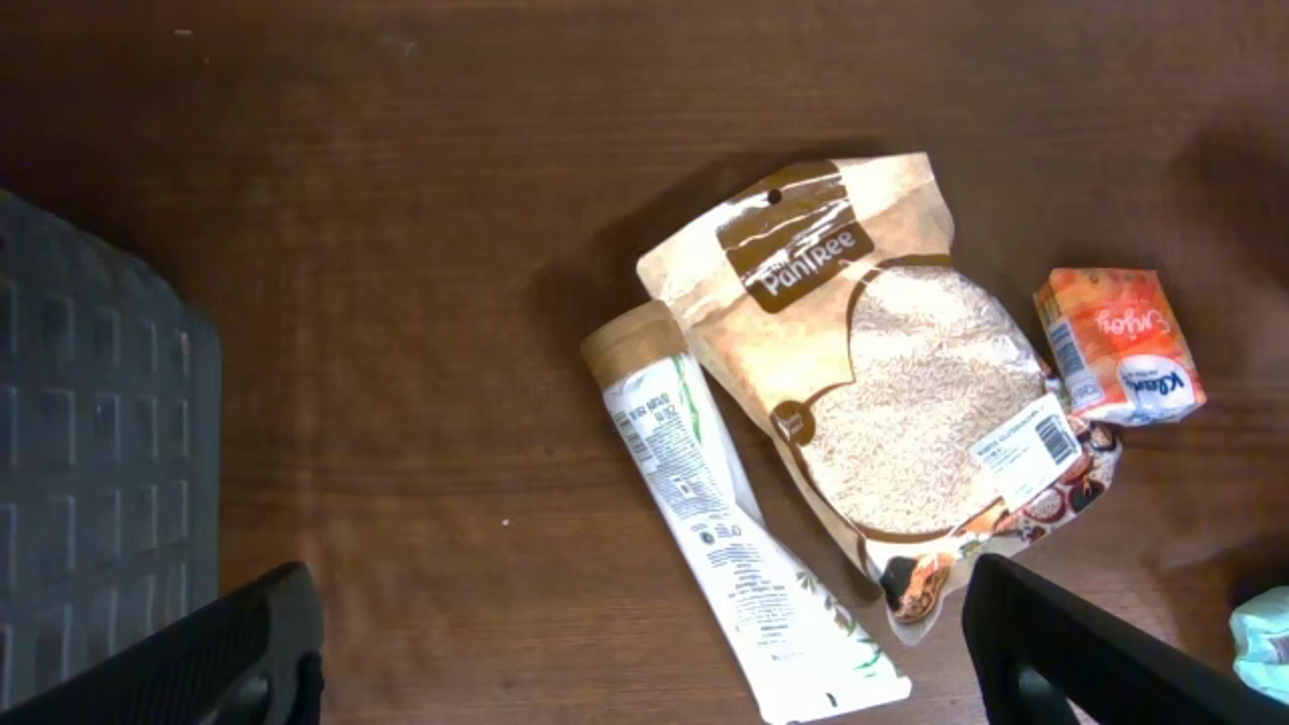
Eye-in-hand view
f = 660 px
1. If this image were projected onto a see-through screen, is the brown rice pouch on the right or left for viewers on the projector's side?
right
2. Suppose the length of the brown rice pouch minus the length of the small orange carton at pixel (x=1116, y=341) came out below zero. Must something have gone wrong?
yes
3. To describe the brown rice pouch compared to the small orange carton at pixel (x=1116, y=341) in real life, which word is inaccurate, smaller or bigger?
smaller
